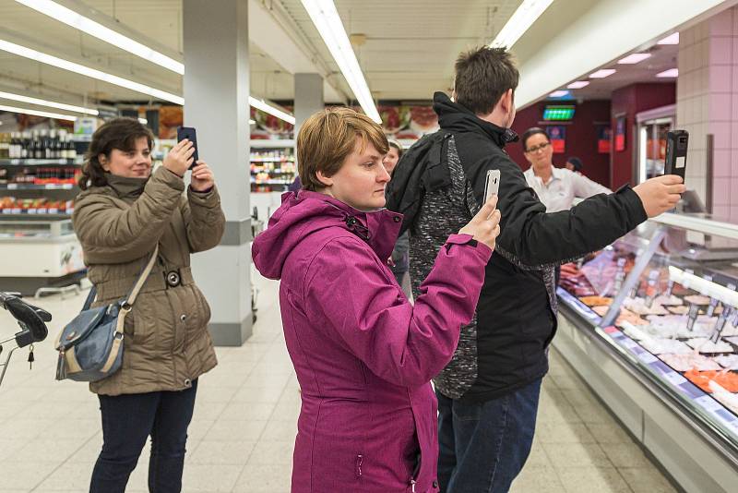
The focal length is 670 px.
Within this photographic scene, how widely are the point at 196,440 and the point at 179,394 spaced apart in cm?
165

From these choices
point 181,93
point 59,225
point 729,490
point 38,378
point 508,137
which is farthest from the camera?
point 181,93

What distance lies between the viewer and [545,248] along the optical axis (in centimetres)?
169

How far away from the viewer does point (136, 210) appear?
2.37 metres

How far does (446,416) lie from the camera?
2287 mm

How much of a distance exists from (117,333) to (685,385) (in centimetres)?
249

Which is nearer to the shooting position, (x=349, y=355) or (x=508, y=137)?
(x=349, y=355)

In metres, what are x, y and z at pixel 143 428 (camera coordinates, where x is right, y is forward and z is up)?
(-0.82, 2.41, -0.66)

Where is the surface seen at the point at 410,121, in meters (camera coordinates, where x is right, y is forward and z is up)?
(1.27, 20.61, 3.87)

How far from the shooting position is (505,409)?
1.99 meters

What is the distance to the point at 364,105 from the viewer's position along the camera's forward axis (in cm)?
1379

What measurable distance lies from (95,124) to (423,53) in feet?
20.1

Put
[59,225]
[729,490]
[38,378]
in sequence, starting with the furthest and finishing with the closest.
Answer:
1. [59,225]
2. [38,378]
3. [729,490]

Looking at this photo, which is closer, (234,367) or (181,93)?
(234,367)

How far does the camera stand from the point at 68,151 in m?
9.99

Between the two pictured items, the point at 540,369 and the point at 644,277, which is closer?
the point at 540,369

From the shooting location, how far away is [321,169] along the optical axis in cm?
152

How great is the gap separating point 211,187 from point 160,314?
0.56 m

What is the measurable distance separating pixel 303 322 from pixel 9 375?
4.93 metres

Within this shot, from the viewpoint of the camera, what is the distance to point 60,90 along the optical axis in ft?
59.7

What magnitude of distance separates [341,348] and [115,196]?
151cm

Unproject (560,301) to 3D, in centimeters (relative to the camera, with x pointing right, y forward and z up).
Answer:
(156, 541, -45)

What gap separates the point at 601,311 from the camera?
15.1 ft
